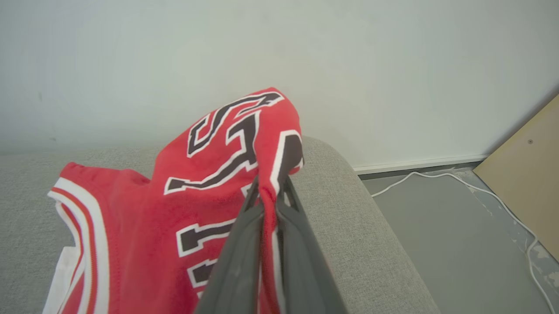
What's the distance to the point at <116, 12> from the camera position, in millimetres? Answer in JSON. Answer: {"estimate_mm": 268}
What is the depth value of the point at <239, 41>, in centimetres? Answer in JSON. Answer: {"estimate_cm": 34.2}
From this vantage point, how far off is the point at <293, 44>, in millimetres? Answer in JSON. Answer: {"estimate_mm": 369}
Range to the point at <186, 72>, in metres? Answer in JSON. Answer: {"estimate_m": 0.357}
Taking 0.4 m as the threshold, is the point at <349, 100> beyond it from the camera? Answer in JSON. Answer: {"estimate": true}
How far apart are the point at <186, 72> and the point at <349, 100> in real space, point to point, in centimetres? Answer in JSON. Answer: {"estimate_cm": 35.2}
